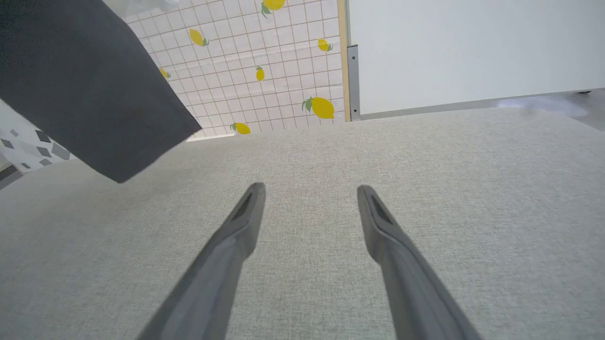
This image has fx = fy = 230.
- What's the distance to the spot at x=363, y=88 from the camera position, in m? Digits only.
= 1.003
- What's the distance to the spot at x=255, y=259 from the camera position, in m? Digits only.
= 0.185
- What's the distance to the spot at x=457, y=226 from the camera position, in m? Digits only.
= 0.186
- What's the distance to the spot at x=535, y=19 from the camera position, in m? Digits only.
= 0.805
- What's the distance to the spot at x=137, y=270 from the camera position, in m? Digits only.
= 0.194
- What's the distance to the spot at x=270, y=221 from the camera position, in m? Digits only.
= 0.216
